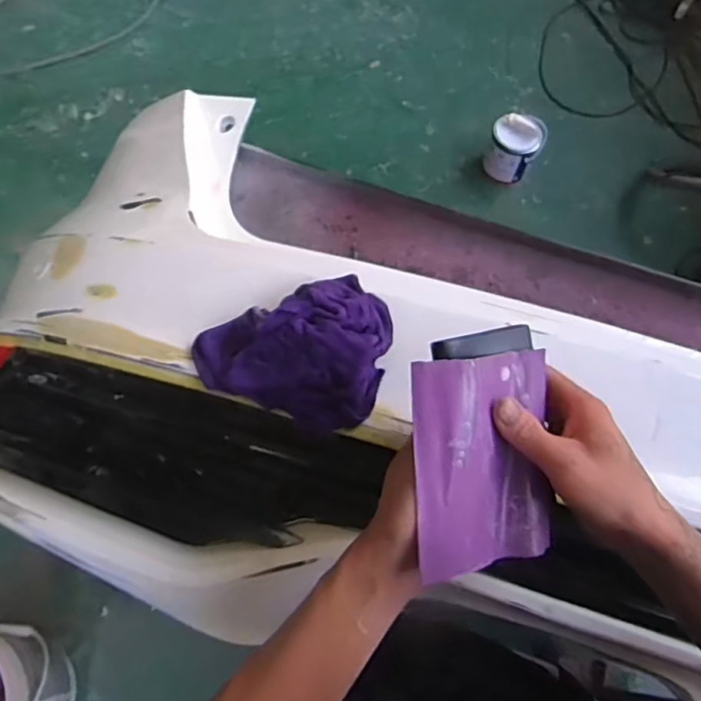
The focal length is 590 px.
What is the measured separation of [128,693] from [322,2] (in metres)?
2.311

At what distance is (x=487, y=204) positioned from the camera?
186.8cm

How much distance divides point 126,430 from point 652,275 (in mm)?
694

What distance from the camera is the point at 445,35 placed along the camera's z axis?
2.193m

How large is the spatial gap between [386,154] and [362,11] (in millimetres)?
674

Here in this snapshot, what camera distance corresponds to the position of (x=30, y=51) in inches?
83.39

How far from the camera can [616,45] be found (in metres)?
2.155

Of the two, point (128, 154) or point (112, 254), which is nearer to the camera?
point (112, 254)

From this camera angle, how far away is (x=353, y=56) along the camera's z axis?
7.020ft

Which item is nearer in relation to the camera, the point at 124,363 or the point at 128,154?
the point at 124,363

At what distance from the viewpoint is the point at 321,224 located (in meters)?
0.843

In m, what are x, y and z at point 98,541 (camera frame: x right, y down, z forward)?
(-0.233, 0.177, 0.543)

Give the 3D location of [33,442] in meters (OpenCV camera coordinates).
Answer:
(-0.324, 0.094, 0.600)

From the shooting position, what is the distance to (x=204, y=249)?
25.63 inches

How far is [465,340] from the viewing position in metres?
0.391

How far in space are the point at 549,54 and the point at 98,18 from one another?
168.8cm

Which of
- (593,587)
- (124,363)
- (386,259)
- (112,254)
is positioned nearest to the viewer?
(593,587)

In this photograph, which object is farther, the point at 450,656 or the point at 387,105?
the point at 387,105

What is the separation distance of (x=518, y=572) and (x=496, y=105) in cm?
196.2

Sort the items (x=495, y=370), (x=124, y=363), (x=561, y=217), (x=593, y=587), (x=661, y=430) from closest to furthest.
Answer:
(x=495, y=370) → (x=593, y=587) → (x=661, y=430) → (x=124, y=363) → (x=561, y=217)

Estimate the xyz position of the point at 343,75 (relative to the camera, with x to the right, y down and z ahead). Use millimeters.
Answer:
(-23, -985, 2103)

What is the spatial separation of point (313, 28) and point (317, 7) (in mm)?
99

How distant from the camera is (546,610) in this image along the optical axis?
0.462 meters
